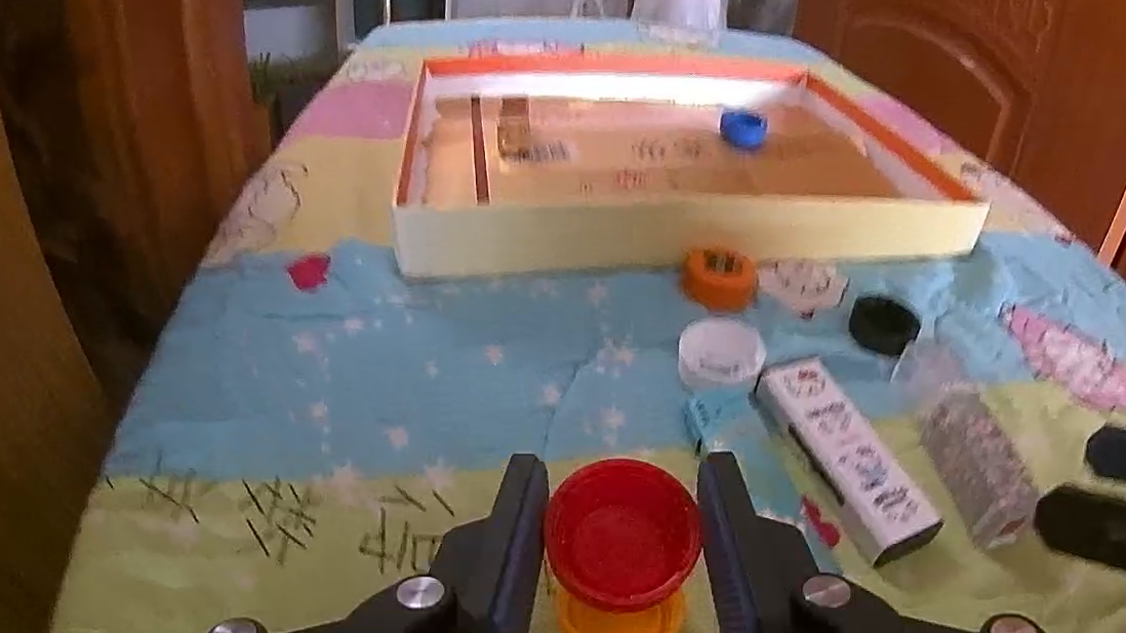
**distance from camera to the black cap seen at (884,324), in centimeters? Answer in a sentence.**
Along the camera's viewing axis, the black cap seen at (884,324) is 24.2 cm out.

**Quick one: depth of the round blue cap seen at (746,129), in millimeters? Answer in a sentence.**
In camera coordinates, the round blue cap seen at (746,129) has a depth of 376 mm.

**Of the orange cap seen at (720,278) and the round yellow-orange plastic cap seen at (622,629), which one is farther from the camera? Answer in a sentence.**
Between the round yellow-orange plastic cap seen at (622,629) and the orange cap seen at (720,278), the object deeper in the scene is the orange cap.

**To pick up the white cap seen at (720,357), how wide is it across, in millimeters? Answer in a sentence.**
The span of the white cap seen at (720,357) from edge to edge is 31 mm.

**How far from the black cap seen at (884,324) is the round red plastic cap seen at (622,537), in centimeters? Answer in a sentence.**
Taking depth into account, the round red plastic cap seen at (622,537) and the black cap seen at (884,324) are 17.0 cm apart.

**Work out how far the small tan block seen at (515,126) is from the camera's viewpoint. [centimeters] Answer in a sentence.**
The small tan block seen at (515,126) has a depth from the camera of 38.2 cm.

